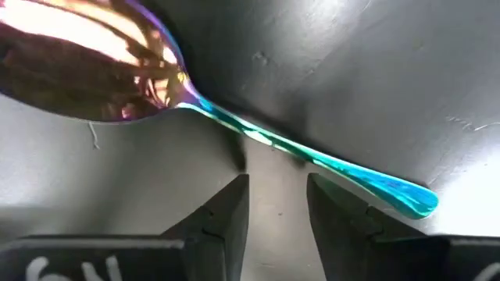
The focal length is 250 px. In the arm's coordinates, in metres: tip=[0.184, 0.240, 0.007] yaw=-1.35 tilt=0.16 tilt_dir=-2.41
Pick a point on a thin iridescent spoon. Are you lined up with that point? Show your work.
Thin iridescent spoon: at (92, 67)
Spot straight below the gripper: (275, 172)
Gap right in the image ≈ -0.065 m
Gap up in the image ≈ 0.049 m
Image right, in the arm's axes = (cos(yaw), sin(yaw)) = (cos(-1.35), sin(-1.35)) = (0.219, -0.976)
Image up, in the arm's axes = (-sin(yaw), cos(yaw)) = (0.976, 0.219)
Move = gap right × image right + gap up × image up = -0.065 × (0.219, -0.976) + 0.049 × (0.976, 0.219) = (0.034, 0.074) m
New position = tip + move = (0.184, 0.240) + (0.034, 0.074) = (0.218, 0.314) m
Distance to move = √(0.034² + 0.074²) = 0.081 m
Lined up (within 0.02 m)? 0.081 ≥ 0.02, so no
